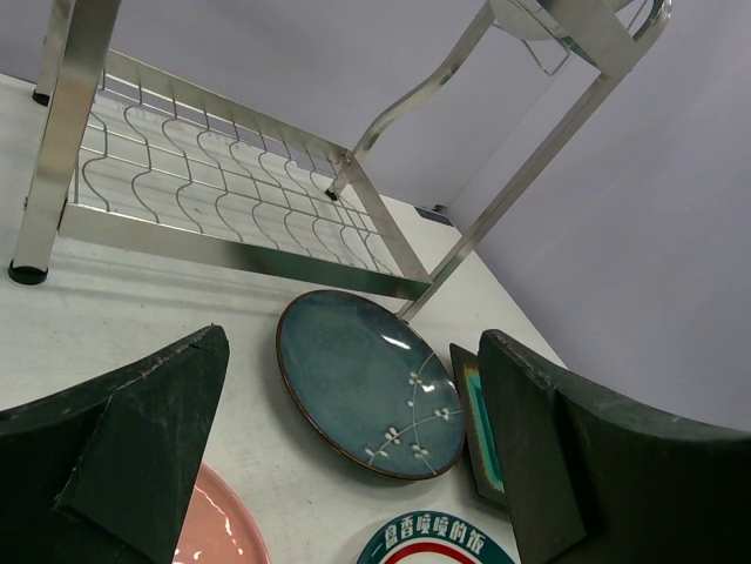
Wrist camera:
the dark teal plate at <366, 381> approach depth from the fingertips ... 133mm.
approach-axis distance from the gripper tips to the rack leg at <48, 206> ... 149mm.
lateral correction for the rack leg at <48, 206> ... Left.
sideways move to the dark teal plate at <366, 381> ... 4mm right.
